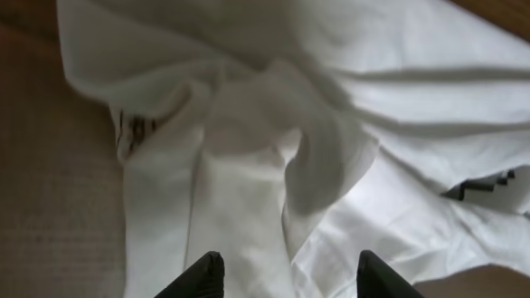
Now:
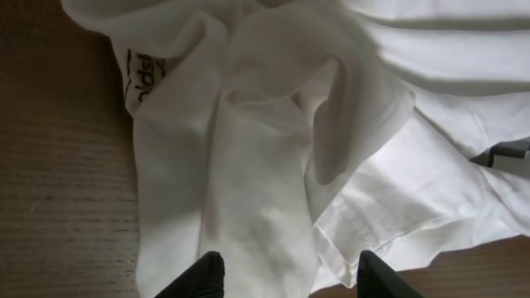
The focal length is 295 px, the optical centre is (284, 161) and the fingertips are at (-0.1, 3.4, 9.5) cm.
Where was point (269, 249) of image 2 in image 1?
[249, 287]
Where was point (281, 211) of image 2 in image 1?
[260, 250]
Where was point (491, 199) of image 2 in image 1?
[460, 231]
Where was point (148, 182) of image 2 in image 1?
[136, 222]
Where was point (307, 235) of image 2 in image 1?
[285, 271]
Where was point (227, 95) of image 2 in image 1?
[209, 149]
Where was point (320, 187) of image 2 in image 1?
[300, 224]
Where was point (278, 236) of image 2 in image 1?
[257, 274]
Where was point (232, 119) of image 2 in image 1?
[213, 169]
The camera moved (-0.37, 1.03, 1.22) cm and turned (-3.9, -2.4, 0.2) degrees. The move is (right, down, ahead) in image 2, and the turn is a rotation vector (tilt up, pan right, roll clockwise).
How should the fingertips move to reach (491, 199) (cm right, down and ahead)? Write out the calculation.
Match in image 1: (460, 231)
Lens distortion: small, but the point shifts too little to triangulate reliably
Depth by eye ~ 19.7 cm
Right of the camera ~ 14.0 cm
Down from the camera ~ 2.6 cm
From the fingertips = (right, down, depth) - fingertips = (14.0, 2.6, 19.7) - (-0.1, 3.4, 9.5) = (14.1, -0.8, 10.2) cm
Between the fingers? no
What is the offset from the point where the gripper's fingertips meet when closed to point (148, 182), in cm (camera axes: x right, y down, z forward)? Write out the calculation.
Match in image 1: (136, 222)
Lens distortion: small
With the camera's turn undone = (136, 222) rotated by (3.9, 2.4, -0.2) degrees = (153, 201)
Shift in y = 201 - 182 = 19 px
Pixels from centre = 201 - 161 = 40 px
Depth = (focal length * move down - pixels from centre * move ahead) / shift = (295 * 1.03 - 40 * 1.22) / 19 = (303.85 - 48.8) / 19 = 255.05 / 19 = 13.4 cm
Right of the camera = (x - centre x) * depth / focal length = (148 - 284) * 13.4 / 295 = -6.2 cm
Down from the camera = (y - centre y) * depth / focal length = (182 - 161) * 13.4 / 295 = 1.0 cm
From the fingertips = (right, down, depth) - fingertips = (-6.2, 1.0, 13.4) - (-0.1, 3.4, 9.5) = (-6.1, -2.4, 3.9) cm
Between the fingers? no
